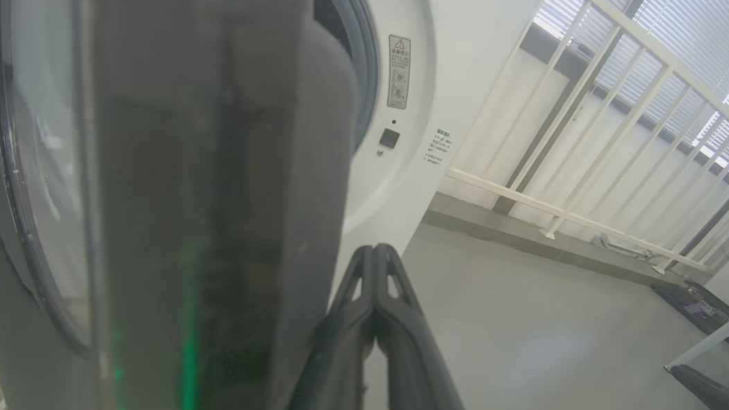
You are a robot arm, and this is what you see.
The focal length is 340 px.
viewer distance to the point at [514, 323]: 41 in
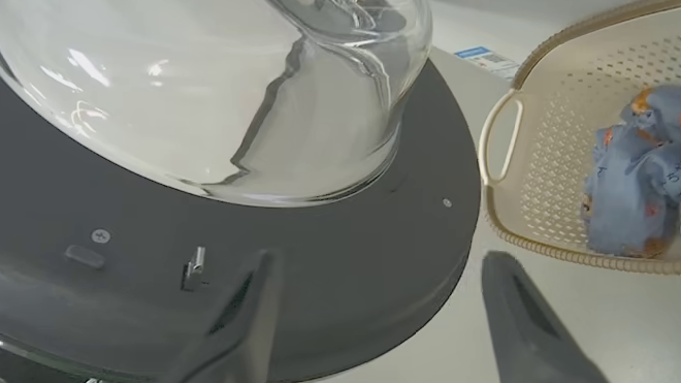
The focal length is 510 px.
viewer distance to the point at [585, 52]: 21 in
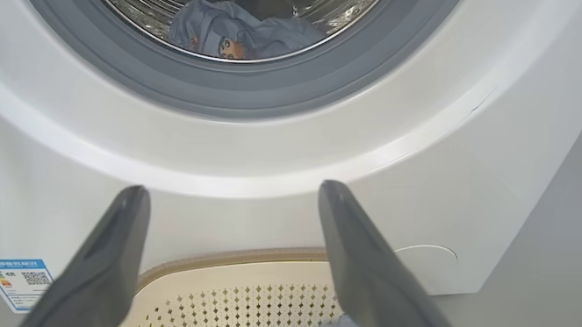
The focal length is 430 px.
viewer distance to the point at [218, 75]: 14 in
